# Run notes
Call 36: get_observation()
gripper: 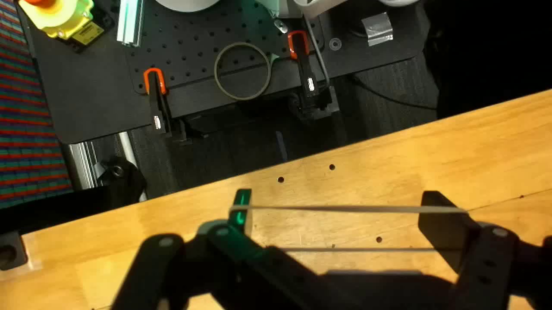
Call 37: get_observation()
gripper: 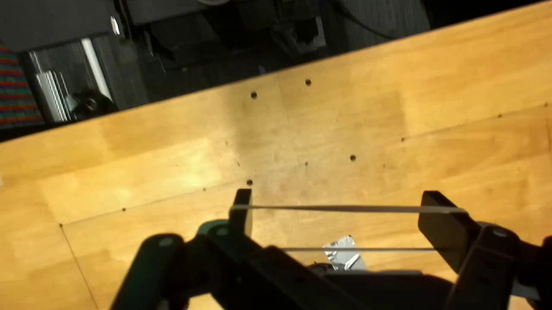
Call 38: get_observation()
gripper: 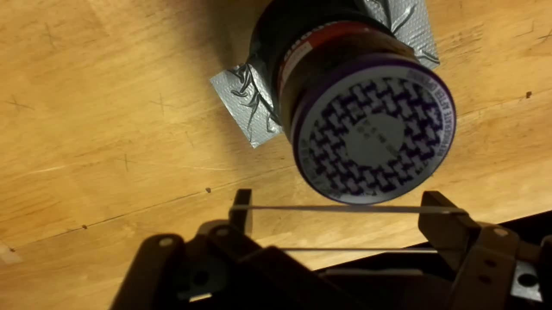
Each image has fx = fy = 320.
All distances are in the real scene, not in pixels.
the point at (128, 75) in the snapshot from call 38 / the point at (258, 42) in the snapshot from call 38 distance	0.101 meters.
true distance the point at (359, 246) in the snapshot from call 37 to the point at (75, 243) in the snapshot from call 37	0.445 meters.
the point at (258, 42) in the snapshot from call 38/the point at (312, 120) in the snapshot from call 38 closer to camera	The point at (312, 120) in the snapshot from call 38.
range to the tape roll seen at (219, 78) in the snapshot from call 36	0.476 meters.
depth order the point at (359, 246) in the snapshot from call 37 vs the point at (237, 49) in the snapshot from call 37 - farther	The point at (237, 49) in the snapshot from call 37.
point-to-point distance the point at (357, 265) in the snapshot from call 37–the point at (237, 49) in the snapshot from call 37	1.010 meters.
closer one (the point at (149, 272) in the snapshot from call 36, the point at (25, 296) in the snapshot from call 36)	The point at (149, 272) in the snapshot from call 36.
